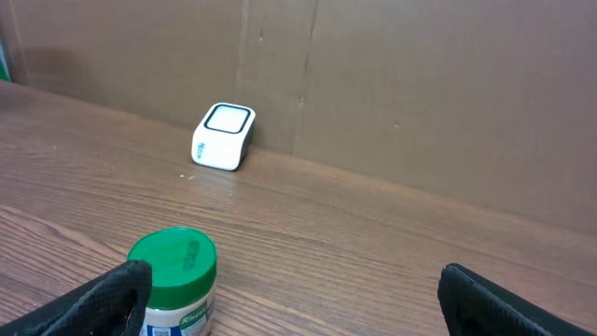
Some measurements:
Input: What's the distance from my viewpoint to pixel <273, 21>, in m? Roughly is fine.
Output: around 0.58m
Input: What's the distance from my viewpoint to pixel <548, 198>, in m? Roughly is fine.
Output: around 0.56m
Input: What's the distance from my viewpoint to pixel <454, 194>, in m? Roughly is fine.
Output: around 0.60m
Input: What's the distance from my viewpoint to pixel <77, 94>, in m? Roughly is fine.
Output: around 0.78m
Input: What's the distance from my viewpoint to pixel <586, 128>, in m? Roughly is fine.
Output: around 0.50m
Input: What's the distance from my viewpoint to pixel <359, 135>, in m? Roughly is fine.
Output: around 0.61m
